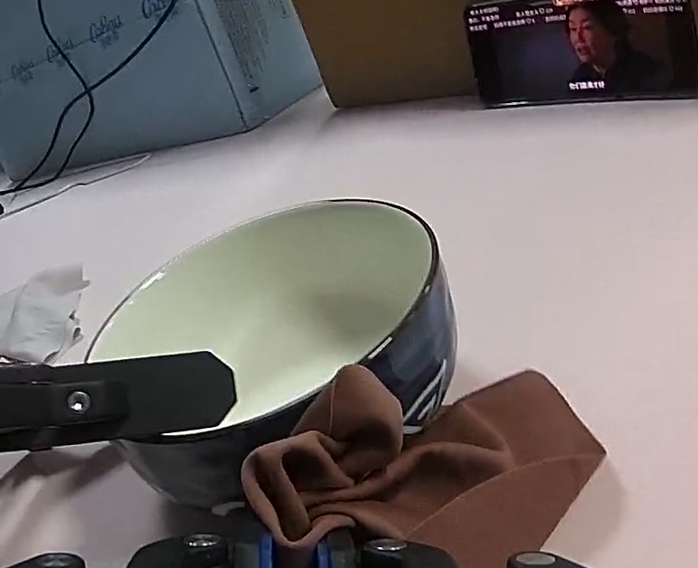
Seen from the camera, the bowl @ (x=287, y=296) lies at a depth of 0.23 meters.
The camera sees the bunched brown cloth @ (x=431, y=467) at a depth of 0.14 meters.
Looking at the point at (x=490, y=542) and the point at (x=122, y=113), the camera sits closer to the point at (x=490, y=542).
Comparing the point at (x=612, y=143) and the point at (x=643, y=267), the more distant object is the point at (x=612, y=143).
Between the point at (x=598, y=147) and the point at (x=276, y=468), the one that lies farther from the camera is the point at (x=598, y=147).
